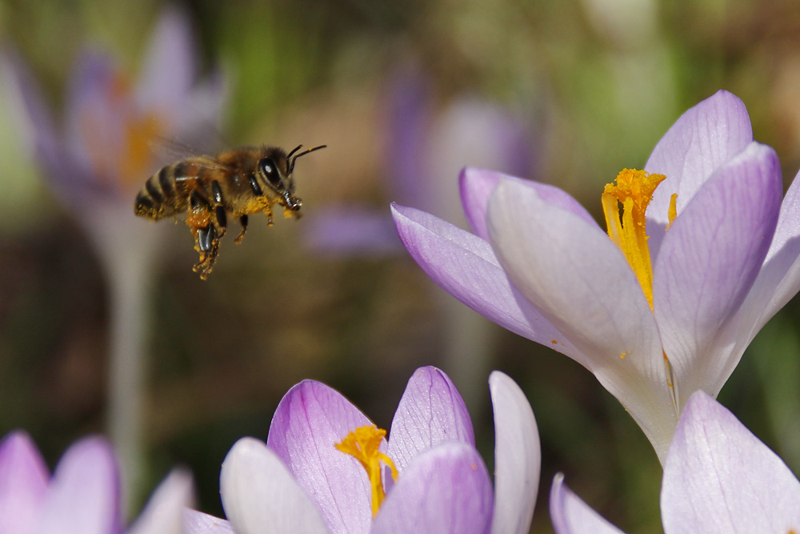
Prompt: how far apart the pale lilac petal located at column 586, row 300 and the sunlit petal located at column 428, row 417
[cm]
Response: 1.7

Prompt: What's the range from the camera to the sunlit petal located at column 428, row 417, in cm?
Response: 12.6

